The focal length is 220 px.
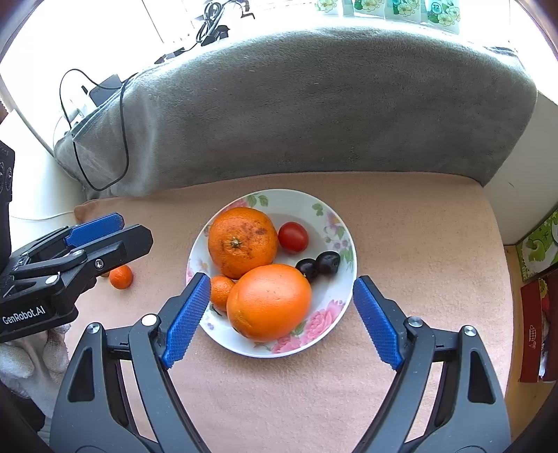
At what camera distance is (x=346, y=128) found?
194 millimetres

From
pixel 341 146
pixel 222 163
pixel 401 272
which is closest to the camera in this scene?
pixel 401 272

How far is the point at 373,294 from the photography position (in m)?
0.088

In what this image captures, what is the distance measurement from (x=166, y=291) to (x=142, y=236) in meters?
0.170

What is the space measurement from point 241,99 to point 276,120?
41 millimetres

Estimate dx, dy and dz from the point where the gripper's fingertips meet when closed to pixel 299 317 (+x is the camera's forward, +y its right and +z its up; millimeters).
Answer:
(31, 14, -42)

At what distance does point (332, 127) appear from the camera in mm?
195

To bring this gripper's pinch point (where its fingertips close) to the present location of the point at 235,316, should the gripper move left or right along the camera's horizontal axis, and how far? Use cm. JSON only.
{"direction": "left", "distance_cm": 3.6}

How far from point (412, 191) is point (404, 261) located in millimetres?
89

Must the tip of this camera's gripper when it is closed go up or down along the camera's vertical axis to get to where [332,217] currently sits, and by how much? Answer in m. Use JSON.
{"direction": "up", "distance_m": 0.039}

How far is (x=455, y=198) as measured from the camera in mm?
205

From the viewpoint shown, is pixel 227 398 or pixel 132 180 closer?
pixel 227 398

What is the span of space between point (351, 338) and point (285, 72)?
9.61 inches

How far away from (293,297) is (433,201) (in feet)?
0.665

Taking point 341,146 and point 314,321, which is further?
point 341,146

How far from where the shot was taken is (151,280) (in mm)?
259

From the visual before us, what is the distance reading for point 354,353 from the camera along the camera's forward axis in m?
0.164

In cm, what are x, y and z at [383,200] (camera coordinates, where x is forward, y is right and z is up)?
(23.0, 12.1, 2.3)

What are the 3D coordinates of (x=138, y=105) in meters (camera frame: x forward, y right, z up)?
(0.182, -0.166, 0.134)

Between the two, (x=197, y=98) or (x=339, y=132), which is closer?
(x=197, y=98)

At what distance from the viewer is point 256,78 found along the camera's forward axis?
0.505ft

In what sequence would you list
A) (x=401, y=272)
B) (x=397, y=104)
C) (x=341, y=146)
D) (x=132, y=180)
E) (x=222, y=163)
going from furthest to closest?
1. (x=132, y=180)
2. (x=222, y=163)
3. (x=341, y=146)
4. (x=401, y=272)
5. (x=397, y=104)

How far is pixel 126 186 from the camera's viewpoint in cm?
33.6

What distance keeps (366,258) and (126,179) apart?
15.97 inches

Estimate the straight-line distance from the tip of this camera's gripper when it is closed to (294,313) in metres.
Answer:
0.045

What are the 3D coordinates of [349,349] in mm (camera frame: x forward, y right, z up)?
(167, 65, -122)

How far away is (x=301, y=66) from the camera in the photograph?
0.462ft
